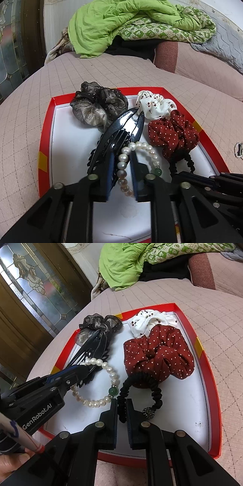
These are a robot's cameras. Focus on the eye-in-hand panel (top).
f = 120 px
The spot at column 123, row 101 is at a depth of 17.4 centimeters.
The image puts the white cherry-print scrunchie at column 155, row 106 at a depth of 18.2 centimeters.
Along the camera's viewing axis, the red-rimmed white tray at column 44, row 130 is 14.7 centimeters out.
Of the spot at column 84, row 38 and the spot at column 210, row 144, the one sitting further away is the spot at column 84, row 38.
The spot at column 52, row 168 lies at a distance from the grey-brown scrunchie at column 93, row 106 of about 11.0 centimeters.
From where the picture was taken, the spot at column 41, row 136 is about 13.4 centimeters away.
